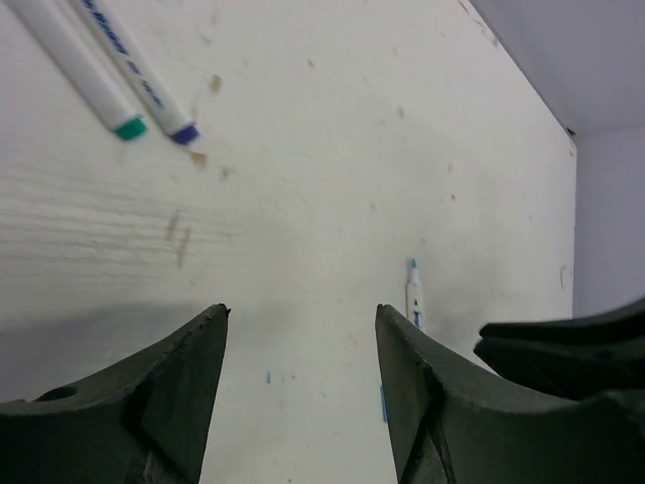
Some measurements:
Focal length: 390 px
### Do you know how far the fingertips are from the green cap seen at (133, 128)?
98 mm.

### How far does the arm still need to advance before the fingertips are even with the pen seen at (41, 17)?
64 mm.

### What's the sideways correction so the jaws line up with the pen seen at (41, 17)?
Left 88 mm.

### Is the blue cap seen at (186, 133) right of the gripper or left of it?
Left.

